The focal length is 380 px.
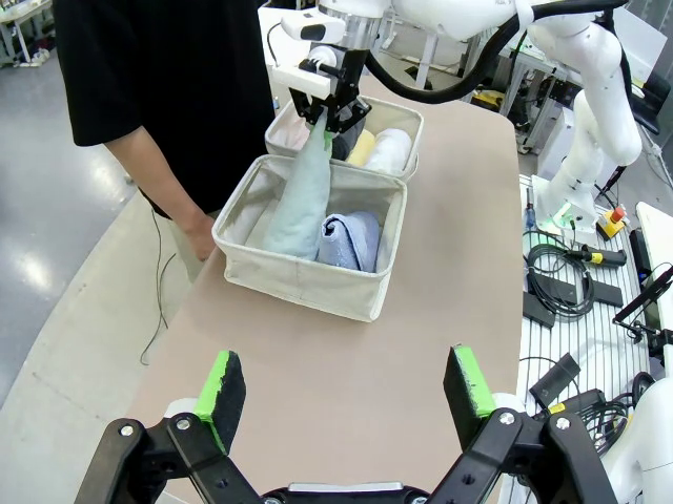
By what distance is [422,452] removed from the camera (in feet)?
1.692

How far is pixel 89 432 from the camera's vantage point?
1.184m

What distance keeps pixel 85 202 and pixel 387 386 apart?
6.781 ft

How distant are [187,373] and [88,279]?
4.639ft

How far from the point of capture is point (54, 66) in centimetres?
281.8

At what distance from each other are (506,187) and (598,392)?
54.5 cm

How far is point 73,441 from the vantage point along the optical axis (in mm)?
1145

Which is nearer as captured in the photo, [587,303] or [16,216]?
[587,303]

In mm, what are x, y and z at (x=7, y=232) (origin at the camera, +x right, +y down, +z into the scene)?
(-1985, -144, 1693)

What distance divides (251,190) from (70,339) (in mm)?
1349

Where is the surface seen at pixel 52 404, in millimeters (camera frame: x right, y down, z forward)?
(-1207, 634, 1215)

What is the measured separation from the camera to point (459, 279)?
2.294 ft

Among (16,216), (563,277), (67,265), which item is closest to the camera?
(563,277)

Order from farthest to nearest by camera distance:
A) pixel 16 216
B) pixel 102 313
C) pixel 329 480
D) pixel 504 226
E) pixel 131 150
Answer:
pixel 16 216
pixel 102 313
pixel 504 226
pixel 131 150
pixel 329 480

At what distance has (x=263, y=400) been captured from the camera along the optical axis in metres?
0.544

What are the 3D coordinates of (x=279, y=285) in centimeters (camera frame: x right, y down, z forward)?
(-9.0, 4.6, 61.0)

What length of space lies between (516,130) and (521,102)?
0.283 m

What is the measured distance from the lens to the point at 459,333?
0.637 m

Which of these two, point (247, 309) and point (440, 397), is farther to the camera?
point (247, 309)

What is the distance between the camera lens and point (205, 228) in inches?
30.02

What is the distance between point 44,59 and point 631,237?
201.94 inches

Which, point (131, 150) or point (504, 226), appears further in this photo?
point (504, 226)

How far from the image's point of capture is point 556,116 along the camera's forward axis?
6.662 feet
